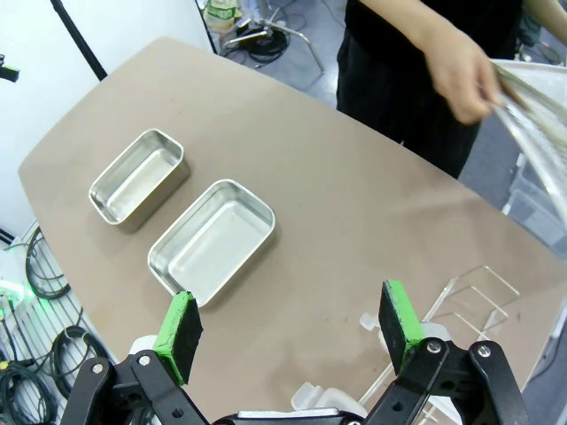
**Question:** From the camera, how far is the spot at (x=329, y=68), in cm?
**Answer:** Maybe 193 centimetres.

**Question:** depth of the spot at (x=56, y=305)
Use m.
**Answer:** Its depth is about 0.64 metres.

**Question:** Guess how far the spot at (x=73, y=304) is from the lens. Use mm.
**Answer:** Roughly 639 millimetres.

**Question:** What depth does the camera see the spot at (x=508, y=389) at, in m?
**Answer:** It's about 0.06 metres away.

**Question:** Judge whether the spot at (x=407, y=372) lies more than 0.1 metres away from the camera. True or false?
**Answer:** False

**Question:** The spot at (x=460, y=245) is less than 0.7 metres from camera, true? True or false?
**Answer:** True

